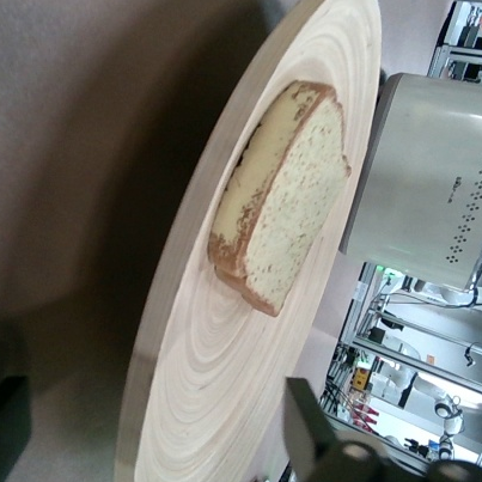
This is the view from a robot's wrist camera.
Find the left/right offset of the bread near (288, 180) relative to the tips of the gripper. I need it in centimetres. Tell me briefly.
Approximately 4.7 centimetres to the right.

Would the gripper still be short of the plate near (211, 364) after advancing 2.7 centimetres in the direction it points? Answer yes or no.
yes

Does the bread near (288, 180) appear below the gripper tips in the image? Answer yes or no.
No.

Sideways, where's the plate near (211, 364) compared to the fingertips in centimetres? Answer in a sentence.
It's 2.3 centimetres to the right.

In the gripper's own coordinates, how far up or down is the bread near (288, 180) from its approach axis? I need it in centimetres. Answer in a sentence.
It's 8.0 centimetres up.

